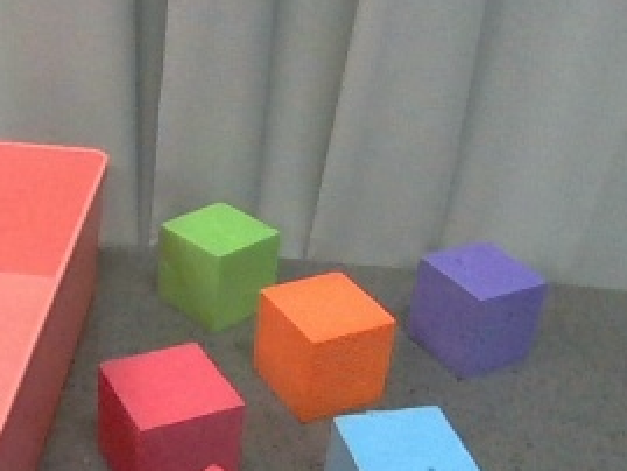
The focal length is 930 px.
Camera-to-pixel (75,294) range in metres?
Maybe 0.546m.
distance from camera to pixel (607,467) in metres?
Roughly 0.561m.
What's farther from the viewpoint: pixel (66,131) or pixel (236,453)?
The farther one is pixel (66,131).
